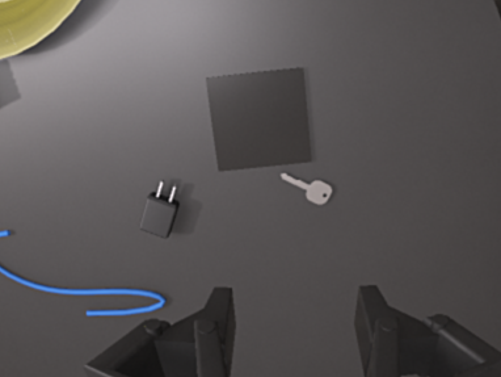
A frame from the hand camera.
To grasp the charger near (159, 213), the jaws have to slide left.
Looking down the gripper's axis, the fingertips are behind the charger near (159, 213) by 23.0 centimetres.
